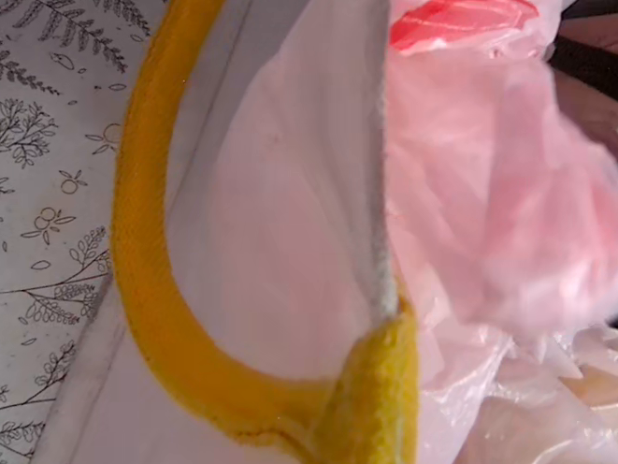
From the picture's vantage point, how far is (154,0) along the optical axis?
28.7 cm

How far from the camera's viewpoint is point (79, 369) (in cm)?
27.2

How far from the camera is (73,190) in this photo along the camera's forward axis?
0.271 m

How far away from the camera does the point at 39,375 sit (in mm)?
265

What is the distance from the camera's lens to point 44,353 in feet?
0.873

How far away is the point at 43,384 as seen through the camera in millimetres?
266

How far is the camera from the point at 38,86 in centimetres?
26.4
